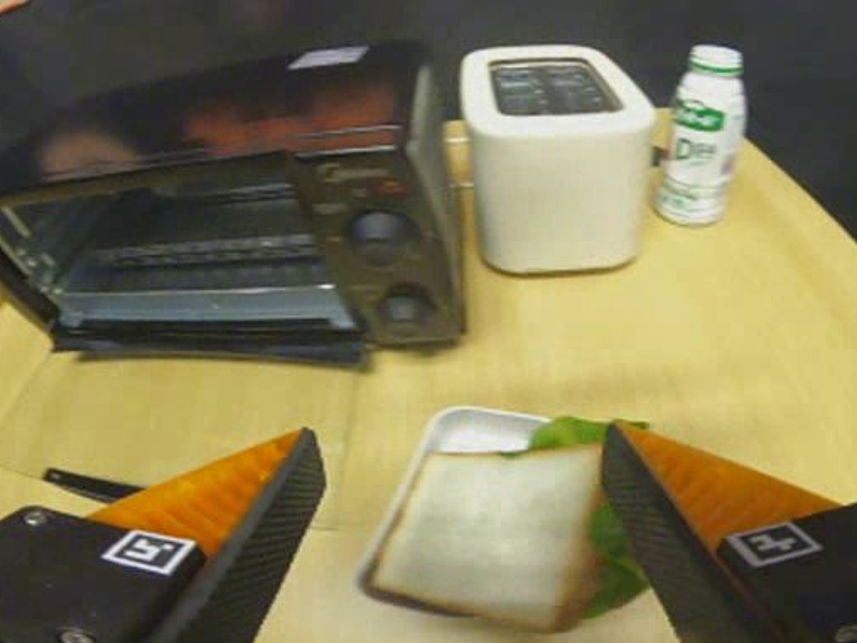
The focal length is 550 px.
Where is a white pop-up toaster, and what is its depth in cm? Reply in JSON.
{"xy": [557, 161], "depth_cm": 33.6}
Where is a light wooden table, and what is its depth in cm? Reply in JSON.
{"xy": [751, 362], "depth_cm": 33.5}
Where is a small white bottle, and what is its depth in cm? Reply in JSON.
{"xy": [702, 134], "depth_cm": 39.2}
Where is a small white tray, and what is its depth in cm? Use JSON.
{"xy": [468, 429], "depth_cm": 30.8}
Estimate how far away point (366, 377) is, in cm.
36.0
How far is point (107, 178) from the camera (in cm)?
25.1
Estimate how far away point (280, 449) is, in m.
0.130
